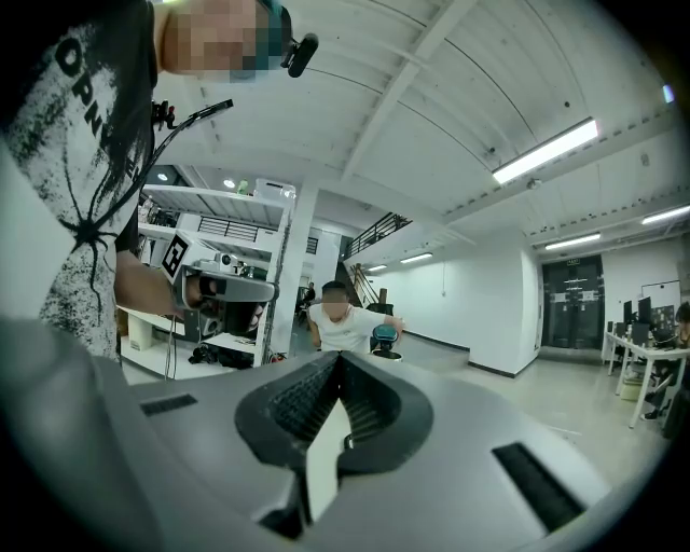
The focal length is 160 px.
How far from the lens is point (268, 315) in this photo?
64.84 inches

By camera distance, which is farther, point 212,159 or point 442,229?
point 442,229

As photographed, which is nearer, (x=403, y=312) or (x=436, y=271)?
(x=436, y=271)

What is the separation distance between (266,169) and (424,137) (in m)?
1.956

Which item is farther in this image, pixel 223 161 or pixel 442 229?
pixel 442 229

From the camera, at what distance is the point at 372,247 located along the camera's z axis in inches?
215.72

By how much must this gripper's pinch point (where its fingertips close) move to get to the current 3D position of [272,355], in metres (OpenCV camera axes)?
(-0.723, 0.793, 1.381)

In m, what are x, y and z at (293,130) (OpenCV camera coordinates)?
(-0.584, -1.672, 1.507)

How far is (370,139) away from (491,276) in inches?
131.94

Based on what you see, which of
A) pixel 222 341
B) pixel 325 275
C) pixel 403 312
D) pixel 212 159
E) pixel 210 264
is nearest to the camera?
pixel 210 264

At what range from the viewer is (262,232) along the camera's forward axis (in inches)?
59.46

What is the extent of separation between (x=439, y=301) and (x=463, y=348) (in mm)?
1315

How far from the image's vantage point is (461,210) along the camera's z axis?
2295mm

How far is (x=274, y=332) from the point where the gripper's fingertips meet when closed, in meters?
1.760

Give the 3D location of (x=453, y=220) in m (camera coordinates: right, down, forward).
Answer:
(1.936, -0.925, 2.472)

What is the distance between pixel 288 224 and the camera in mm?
1855

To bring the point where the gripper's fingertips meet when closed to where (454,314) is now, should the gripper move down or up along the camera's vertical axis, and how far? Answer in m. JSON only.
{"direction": "down", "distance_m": 0.924}

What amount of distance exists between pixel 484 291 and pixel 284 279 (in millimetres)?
3730

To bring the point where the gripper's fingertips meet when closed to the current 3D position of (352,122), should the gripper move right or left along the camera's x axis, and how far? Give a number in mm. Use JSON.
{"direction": "right", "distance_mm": 98}

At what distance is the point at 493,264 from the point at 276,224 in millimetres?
3981

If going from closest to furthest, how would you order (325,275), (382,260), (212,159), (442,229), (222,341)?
(222,341) → (212,159) → (442,229) → (325,275) → (382,260)

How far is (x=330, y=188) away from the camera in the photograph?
84.69 inches

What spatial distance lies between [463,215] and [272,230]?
294.2 cm

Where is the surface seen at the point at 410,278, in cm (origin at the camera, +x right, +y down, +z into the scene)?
(215.8, 18.7, 502.3)

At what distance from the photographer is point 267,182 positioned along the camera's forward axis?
1449 millimetres

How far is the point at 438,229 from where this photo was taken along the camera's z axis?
280.0 centimetres

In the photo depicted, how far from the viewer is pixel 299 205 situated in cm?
188.6
